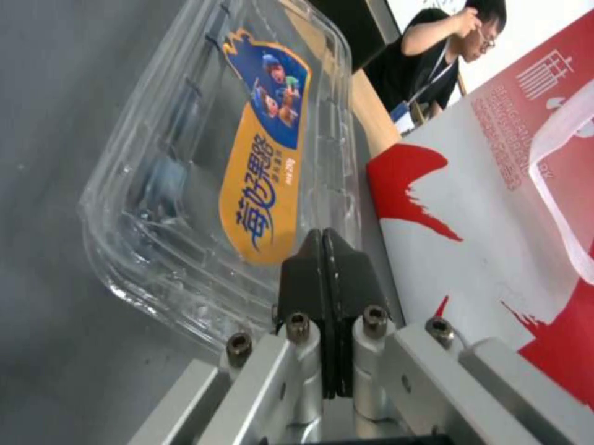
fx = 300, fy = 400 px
Please compare the surface at (184, 133) and the surface at (24, 227) and say which is nearer to the camera. Use a full sentence. Answer: When the surface at (184, 133) and the surface at (24, 227) are compared by distance to the camera, the closer is the surface at (24, 227).
Could you check which is nearer to the camera, the surface at (8, 67) or the surface at (409, 203)? Use a full sentence. Answer: The surface at (8, 67) and the surface at (409, 203) differ in depth, and the closer of them is the surface at (8, 67).
Give the depth of the surface at (75, 245) relative to the camera. Use a full sentence. Answer: The camera's distance to the surface at (75, 245) comes out to 4.2 inches.
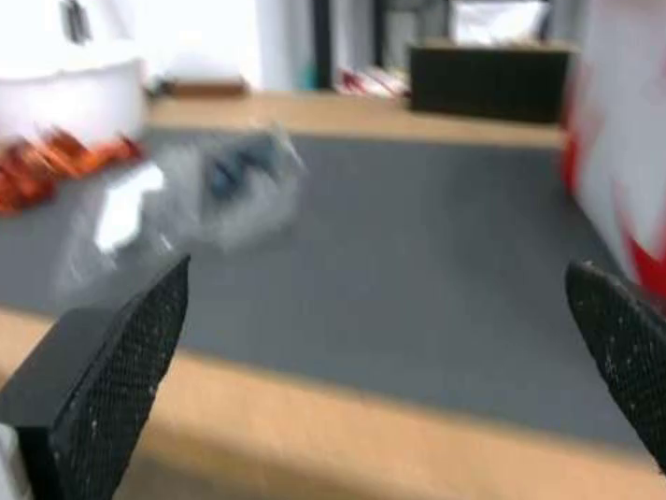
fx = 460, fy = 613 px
Please compare the surface at (620, 14) and the surface at (381, 461) and say which is nearer to the camera. Use a full sentence. Answer: When the surface at (620, 14) and the surface at (381, 461) are compared by distance to the camera, the closer is the surface at (381, 461).
Could you check which is nearer to the camera, the surface at (624, 155) or the surface at (15, 176)? Use a full sentence. Answer: The surface at (624, 155) and the surface at (15, 176) differ in depth, and the closer of them is the surface at (624, 155).
Give the depth of the surface at (211, 111) relative to the camera. Use a full sentence. Answer: The camera's distance to the surface at (211, 111) comes out to 32.1 inches.
